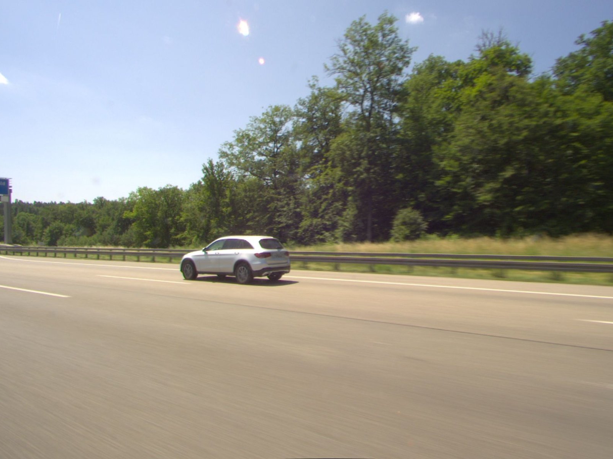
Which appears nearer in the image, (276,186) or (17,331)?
(17,331)

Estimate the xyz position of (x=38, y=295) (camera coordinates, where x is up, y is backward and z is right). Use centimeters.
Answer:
(-181, -1110, -758)

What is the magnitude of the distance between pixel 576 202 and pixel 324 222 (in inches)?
1131

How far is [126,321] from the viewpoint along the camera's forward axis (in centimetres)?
729

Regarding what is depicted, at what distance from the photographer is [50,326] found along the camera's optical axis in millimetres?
6907

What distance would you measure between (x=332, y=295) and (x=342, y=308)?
199 centimetres

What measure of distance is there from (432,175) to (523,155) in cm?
781

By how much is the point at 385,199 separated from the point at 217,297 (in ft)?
107

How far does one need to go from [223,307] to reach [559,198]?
2896cm

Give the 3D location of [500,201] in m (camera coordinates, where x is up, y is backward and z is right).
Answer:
(2.24, -29.72, 15.77)

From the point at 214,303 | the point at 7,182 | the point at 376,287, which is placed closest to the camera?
the point at 214,303

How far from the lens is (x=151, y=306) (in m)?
8.93

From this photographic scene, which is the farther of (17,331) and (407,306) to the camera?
(407,306)

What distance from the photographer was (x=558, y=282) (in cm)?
1366

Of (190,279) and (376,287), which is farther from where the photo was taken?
(190,279)

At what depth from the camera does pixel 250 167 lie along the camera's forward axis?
2491 inches

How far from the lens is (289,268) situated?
12401 mm

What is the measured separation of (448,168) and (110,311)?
96.5ft

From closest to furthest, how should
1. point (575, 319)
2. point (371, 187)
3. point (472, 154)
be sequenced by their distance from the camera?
point (575, 319) → point (472, 154) → point (371, 187)

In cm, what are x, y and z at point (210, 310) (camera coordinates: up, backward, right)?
(-172, -837, -210)

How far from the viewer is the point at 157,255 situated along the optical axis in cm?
2811

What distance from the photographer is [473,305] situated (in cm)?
871

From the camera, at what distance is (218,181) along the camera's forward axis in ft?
243
